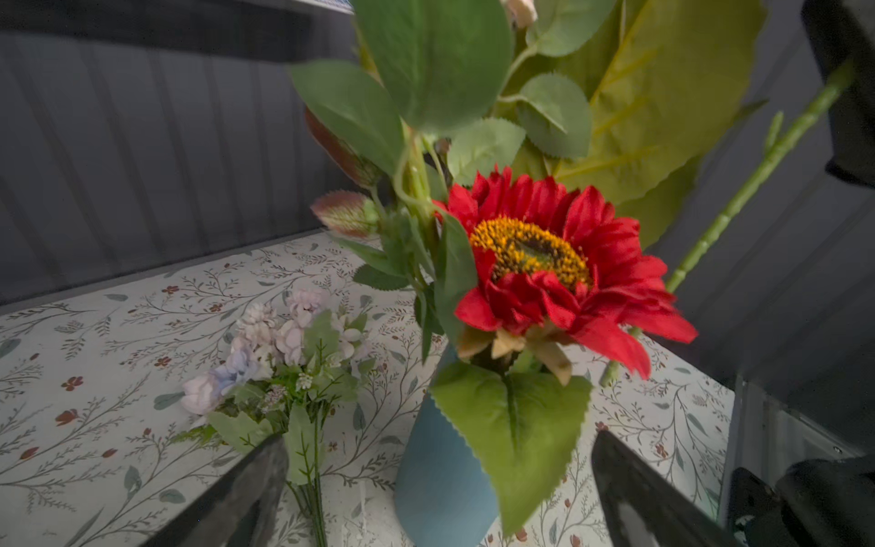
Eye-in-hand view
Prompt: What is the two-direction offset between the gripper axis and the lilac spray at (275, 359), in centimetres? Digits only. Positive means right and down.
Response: (-15.6, 11.7)

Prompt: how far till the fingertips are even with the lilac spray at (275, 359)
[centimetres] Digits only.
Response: 17.4

